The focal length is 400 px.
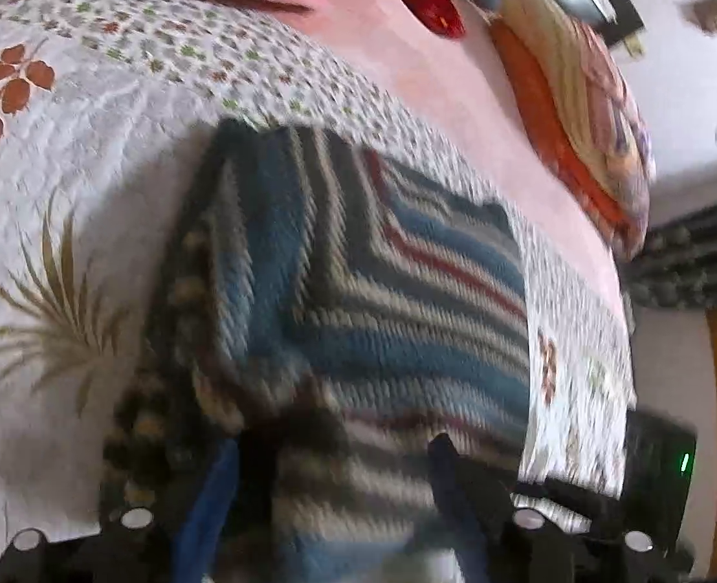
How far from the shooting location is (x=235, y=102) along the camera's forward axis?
0.266 m

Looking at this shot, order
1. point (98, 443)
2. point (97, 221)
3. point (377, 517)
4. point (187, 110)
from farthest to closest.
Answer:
1. point (187, 110)
2. point (97, 221)
3. point (98, 443)
4. point (377, 517)

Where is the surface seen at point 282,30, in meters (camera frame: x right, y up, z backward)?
(-0.069, 0.264, -0.331)

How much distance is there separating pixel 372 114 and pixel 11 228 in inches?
12.71

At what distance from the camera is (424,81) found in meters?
0.500

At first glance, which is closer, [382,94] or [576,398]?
[382,94]

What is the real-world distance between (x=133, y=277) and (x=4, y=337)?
7.9 centimetres

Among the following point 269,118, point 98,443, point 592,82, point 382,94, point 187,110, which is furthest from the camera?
point 592,82

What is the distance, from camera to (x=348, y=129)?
0.334 meters

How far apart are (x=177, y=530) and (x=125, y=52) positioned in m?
0.300

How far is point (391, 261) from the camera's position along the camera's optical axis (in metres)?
0.202

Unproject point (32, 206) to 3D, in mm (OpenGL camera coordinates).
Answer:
(-172, 54, -157)

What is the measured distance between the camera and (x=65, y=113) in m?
0.178

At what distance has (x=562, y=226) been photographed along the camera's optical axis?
2.275 feet

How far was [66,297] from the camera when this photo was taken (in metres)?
0.162

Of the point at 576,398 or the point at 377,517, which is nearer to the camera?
the point at 377,517

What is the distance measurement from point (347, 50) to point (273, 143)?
10.84 inches

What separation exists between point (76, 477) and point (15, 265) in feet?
0.363

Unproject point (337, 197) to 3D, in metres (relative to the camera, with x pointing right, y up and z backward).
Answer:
(-0.010, 0.047, -0.197)

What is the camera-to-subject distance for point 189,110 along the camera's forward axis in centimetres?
23.9

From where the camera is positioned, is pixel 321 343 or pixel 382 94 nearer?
pixel 321 343

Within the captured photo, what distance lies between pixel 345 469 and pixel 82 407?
0.131m

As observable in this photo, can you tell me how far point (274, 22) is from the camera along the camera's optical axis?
328 millimetres
